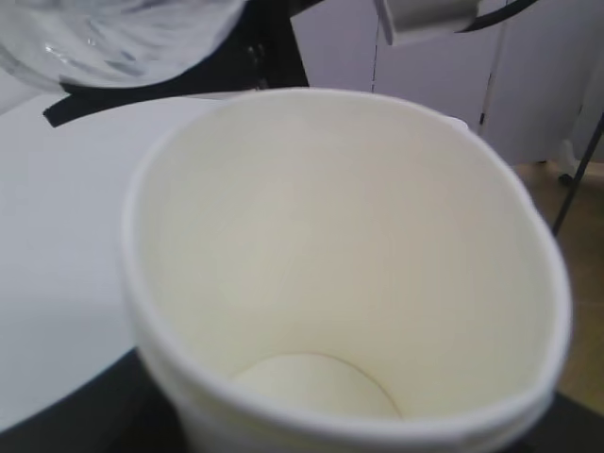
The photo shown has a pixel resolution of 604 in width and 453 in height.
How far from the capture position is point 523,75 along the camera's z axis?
1.73m

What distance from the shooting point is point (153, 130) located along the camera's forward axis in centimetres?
56.6

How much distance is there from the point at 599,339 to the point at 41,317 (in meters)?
1.43

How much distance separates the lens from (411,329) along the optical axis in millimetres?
109

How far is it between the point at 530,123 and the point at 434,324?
78.58 inches

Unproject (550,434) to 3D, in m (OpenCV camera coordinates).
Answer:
(0.034, 0.030, 0.063)

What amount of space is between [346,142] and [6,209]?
0.42 m

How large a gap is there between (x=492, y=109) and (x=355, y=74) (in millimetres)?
555

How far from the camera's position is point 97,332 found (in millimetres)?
302

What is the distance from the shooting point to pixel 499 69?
1.72m

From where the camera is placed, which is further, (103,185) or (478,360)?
(103,185)

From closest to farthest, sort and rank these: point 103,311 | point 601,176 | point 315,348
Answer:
1. point 315,348
2. point 103,311
3. point 601,176

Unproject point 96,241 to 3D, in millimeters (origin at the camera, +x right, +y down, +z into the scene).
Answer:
(-169, 25, 384)

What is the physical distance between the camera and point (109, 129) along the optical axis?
566 millimetres

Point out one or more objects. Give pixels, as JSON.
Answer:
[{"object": "cup", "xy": [340, 245]}, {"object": "dark stand leg", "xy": [576, 180]}]

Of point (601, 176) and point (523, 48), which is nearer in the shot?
point (523, 48)

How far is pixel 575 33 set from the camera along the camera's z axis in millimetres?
1648

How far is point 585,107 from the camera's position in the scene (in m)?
1.82
